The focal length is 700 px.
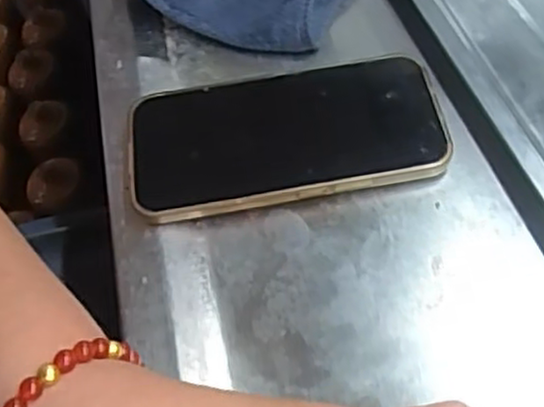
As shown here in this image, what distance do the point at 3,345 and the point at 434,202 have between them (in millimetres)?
209

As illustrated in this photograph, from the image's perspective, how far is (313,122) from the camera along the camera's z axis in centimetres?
35.2

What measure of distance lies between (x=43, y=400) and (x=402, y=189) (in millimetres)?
204

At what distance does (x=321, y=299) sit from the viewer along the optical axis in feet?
1.050

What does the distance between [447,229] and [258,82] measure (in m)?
0.126

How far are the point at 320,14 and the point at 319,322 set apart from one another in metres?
0.184

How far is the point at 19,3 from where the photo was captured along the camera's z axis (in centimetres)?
114.1

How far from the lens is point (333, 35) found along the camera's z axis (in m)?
0.406

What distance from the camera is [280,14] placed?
0.386m

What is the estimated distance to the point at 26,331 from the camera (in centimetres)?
20.8

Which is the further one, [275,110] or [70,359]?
[275,110]

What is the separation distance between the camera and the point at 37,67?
40.33 inches

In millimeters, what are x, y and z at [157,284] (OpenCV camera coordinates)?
(-52, 36, 327)

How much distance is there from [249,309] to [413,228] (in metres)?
0.086

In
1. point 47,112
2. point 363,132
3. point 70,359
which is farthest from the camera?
point 47,112

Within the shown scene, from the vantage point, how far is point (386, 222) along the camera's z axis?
1.094ft

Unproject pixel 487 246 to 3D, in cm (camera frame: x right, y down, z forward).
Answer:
(10.1, 2.0, 32.9)

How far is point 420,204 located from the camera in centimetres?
33.8

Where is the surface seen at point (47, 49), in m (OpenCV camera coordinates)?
(-0.341, -0.236, 1.048)

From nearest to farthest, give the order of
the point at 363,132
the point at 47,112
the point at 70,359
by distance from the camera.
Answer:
the point at 70,359
the point at 363,132
the point at 47,112

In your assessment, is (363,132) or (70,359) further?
(363,132)

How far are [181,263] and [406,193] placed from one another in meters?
0.114
